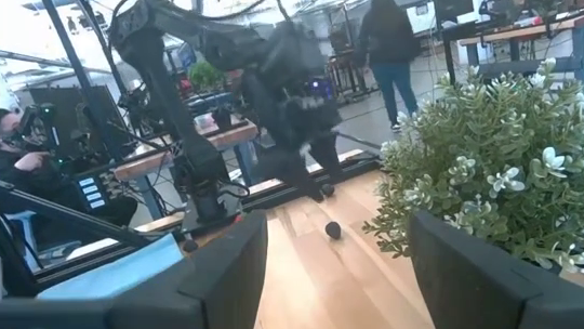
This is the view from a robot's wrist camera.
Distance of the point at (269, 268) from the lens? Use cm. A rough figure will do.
51

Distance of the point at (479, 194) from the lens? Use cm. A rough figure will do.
23

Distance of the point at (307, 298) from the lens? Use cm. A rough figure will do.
42

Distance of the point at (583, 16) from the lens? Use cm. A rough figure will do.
285

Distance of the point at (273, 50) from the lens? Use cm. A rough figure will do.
47

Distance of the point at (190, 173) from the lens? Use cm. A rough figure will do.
67

